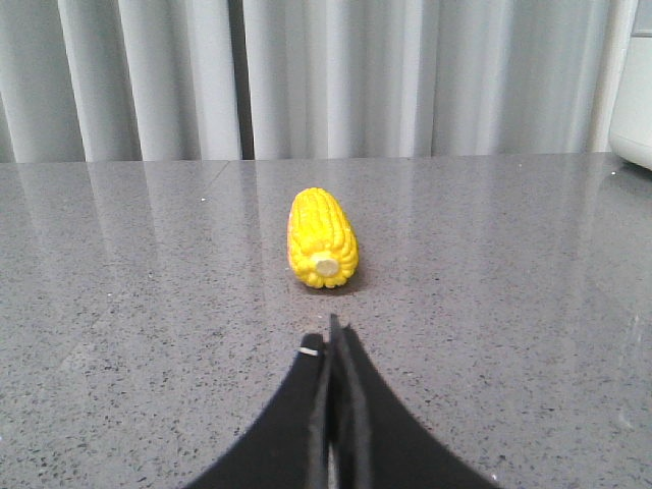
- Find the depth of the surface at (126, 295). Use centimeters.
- 36.7 cm.
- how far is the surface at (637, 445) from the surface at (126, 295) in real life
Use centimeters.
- 32.1 cm.
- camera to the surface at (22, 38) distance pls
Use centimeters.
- 71.6 cm.
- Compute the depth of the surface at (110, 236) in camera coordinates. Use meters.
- 0.479 m.
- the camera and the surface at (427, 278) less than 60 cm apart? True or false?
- True.
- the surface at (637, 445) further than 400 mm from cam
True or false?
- False.
